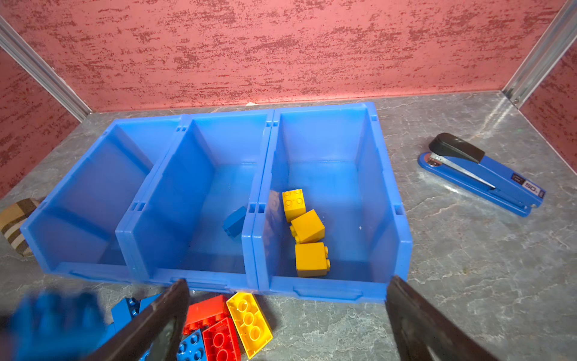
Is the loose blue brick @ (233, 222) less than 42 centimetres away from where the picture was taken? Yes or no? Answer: Yes
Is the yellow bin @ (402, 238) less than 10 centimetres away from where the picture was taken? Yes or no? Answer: No
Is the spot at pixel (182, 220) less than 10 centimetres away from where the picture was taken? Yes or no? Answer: No
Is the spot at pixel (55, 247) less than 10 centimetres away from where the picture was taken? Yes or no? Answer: No
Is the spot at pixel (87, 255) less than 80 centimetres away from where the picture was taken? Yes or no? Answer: Yes
